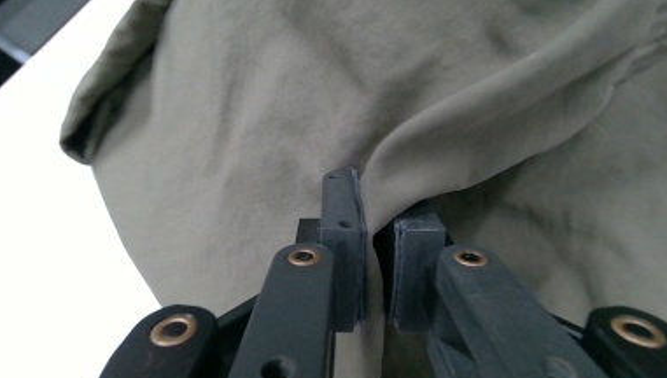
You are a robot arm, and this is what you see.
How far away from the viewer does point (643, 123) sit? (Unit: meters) Around 0.11 meters.
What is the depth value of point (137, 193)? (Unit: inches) Around 7 inches.
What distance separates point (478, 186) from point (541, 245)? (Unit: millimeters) Around 25 millimeters.
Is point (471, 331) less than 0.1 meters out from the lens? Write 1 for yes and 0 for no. 1
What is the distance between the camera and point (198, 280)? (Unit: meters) Around 0.14 meters.
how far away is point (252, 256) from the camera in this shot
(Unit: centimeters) Around 13 centimeters.
